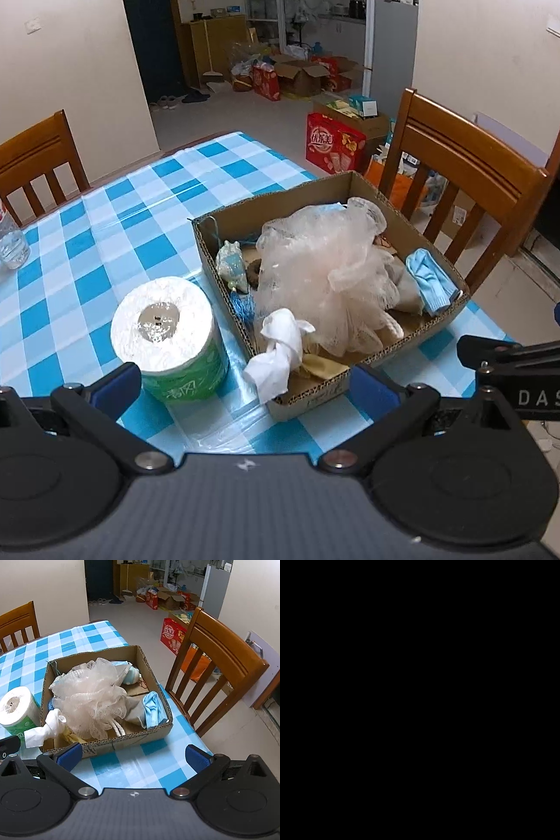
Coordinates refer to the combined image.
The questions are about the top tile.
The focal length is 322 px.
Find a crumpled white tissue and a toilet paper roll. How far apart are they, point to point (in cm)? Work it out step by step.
Crumpled white tissue: at (280, 349), depth ≈ 25.3 cm
Toilet paper roll: at (163, 323), depth ≈ 27.0 cm
Gap in the image plane ≈ 10.0 cm
Depth gap = 27.0 − 25.3 = 1.7 cm
Straight-line distance = √(gap in the image plane² + depth gap²) = √(10.0² + 1.7²) = 10.1 cm
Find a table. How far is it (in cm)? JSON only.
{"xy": [113, 237], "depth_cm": 49.5}
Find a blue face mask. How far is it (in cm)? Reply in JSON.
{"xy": [431, 280], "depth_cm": 32.4}
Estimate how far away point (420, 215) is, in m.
1.551
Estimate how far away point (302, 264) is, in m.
0.277
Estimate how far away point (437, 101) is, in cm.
123.8
